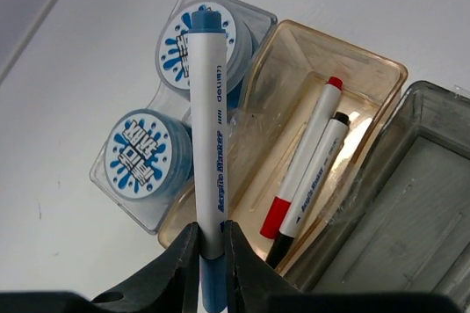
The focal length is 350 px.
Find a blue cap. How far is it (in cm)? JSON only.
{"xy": [207, 21], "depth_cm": 11.8}
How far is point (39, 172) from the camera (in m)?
0.397
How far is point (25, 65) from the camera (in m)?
0.434
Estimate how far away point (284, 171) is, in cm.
26.3
